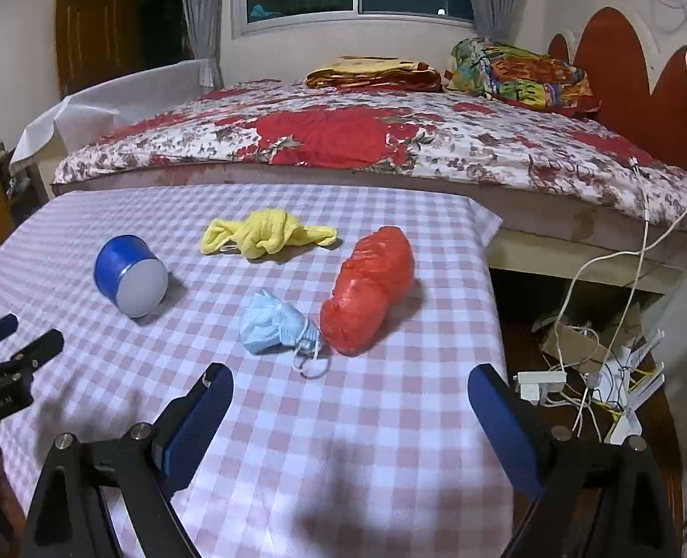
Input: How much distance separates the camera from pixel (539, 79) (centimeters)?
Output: approx. 85.0 centimeters
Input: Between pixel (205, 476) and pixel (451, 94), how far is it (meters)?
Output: approx. 1.213 meters
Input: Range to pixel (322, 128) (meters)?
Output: approx. 0.511 meters
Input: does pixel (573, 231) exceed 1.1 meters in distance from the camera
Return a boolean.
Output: false
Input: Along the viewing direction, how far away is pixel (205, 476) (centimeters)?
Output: approx. 16.6 centimeters
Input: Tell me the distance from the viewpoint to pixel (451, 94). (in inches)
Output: approx. 36.5 inches
